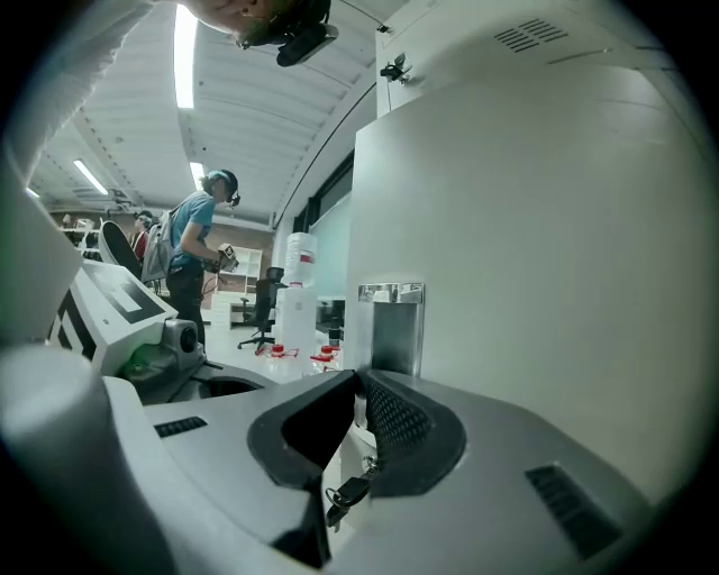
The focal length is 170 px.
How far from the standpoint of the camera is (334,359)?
3.088 ft

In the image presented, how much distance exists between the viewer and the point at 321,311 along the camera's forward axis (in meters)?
2.35

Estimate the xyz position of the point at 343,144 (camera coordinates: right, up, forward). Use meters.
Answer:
(-0.204, 1.729, 1.699)

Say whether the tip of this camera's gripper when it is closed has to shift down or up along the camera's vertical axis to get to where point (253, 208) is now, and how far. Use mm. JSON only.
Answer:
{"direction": "up", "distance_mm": 1991}

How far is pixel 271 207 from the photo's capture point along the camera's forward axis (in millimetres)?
3591

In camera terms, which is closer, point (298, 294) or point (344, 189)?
point (298, 294)

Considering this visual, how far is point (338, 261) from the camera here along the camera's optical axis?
75.45 inches

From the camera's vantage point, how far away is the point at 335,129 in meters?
1.50

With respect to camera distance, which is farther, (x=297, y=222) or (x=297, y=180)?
(x=297, y=222)

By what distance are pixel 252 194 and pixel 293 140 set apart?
1.82 m

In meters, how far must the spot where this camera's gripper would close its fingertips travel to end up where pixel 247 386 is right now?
0.10

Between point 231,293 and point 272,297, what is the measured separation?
2.39 m

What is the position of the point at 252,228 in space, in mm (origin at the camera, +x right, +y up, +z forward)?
(-2804, 1530, 3876)

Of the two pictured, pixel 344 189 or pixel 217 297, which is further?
pixel 217 297

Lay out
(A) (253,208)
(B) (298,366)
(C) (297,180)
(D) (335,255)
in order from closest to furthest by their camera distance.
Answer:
(B) (298,366)
(D) (335,255)
(C) (297,180)
(A) (253,208)

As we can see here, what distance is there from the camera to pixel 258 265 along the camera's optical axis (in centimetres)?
396.6

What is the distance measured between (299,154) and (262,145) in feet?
1.86

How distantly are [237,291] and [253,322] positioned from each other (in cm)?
228.2

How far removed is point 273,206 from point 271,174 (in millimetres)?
1150

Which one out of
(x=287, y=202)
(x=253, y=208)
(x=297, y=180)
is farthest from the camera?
(x=253, y=208)

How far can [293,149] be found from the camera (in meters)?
2.01

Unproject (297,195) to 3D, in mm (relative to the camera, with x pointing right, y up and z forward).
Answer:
(-1170, 1701, 2845)

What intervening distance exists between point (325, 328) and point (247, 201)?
3.44m

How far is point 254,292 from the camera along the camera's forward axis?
12.879 feet

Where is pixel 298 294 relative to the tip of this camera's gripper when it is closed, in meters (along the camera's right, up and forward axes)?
(-0.510, -0.010, 1.271)

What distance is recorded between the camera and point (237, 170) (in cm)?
222.9
